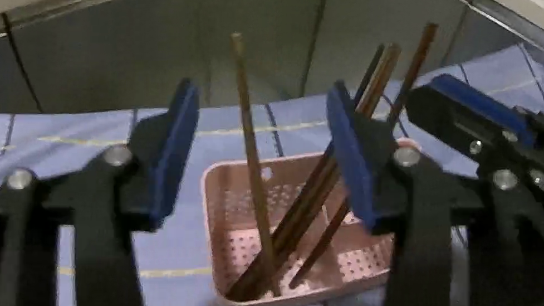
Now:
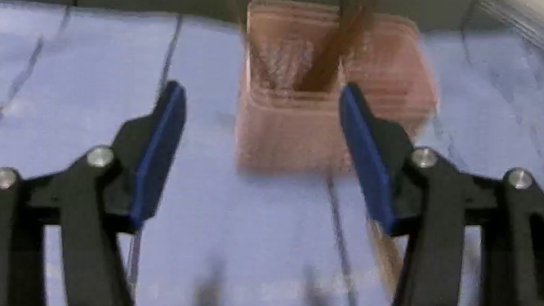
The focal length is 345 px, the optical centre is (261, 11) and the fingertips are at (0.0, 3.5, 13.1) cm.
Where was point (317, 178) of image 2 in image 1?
[311, 305]
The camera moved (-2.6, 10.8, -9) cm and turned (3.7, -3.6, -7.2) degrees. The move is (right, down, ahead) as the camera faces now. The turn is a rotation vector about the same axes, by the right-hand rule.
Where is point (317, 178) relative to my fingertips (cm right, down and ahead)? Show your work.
Same point in image 1: (311, 305)
Lens distortion: too large to triangulate
Depth by eye ≈ 28.8 cm
Right of the camera ≈ 5.1 cm
Down from the camera ≈ 15.4 cm
From the fingertips = (right, down, depth) − fingertips = (5.1, 15.4, 28.8) − (0.0, 3.5, 13.1) = (5.1, 11.9, 15.7) cm
Between the fingers? no
